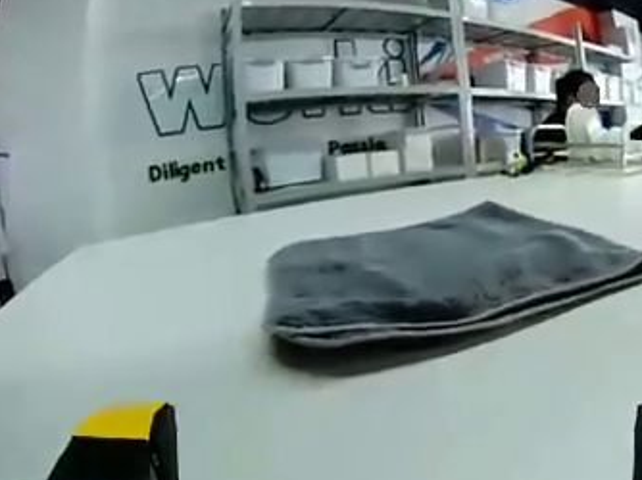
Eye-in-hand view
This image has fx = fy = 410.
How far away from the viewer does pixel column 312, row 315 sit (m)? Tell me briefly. About 0.28 m from the camera.
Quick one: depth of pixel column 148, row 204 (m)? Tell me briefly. 2.54 m from the camera.
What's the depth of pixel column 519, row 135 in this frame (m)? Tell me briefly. 3.09 m.
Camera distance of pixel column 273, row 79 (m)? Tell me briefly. Around 2.28 m.
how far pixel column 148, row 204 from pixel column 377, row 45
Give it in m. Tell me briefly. Looks like 2.07 m.
